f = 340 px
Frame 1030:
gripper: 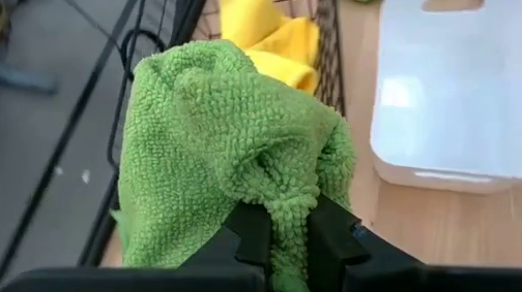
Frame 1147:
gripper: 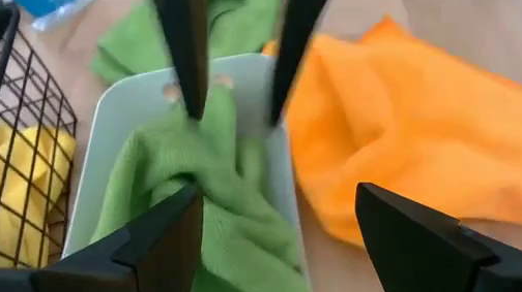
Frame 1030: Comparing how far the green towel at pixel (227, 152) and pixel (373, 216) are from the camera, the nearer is the green towel at pixel (227, 152).
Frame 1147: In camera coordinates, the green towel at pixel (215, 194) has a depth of 0.184 metres.
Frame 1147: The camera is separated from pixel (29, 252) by 0.234 metres.
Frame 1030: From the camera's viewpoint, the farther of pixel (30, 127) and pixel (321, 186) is pixel (30, 127).
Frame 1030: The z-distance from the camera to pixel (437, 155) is 0.366 metres.
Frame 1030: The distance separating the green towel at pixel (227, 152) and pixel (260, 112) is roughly 0.013 metres.
